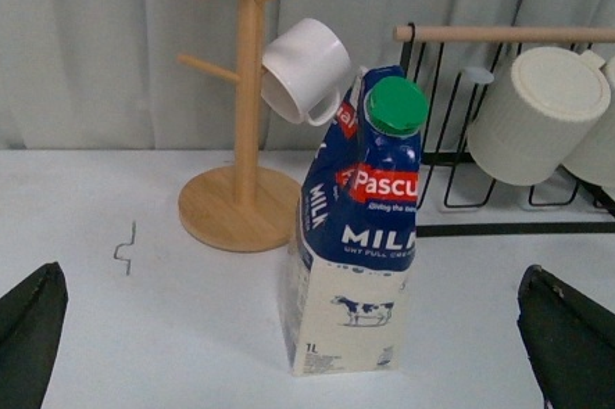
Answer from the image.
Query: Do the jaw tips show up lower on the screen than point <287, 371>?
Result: no
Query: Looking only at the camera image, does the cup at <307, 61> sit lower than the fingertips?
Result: no
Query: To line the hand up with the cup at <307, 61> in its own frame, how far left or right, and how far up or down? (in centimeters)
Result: 5.5 to the right / 9.7 down
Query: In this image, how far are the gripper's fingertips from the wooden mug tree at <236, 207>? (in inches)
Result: 16.5
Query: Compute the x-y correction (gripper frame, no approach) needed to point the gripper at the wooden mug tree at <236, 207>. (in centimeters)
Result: 0.4 to the left / 23.5 down
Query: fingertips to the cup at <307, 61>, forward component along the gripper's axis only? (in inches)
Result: 14.3
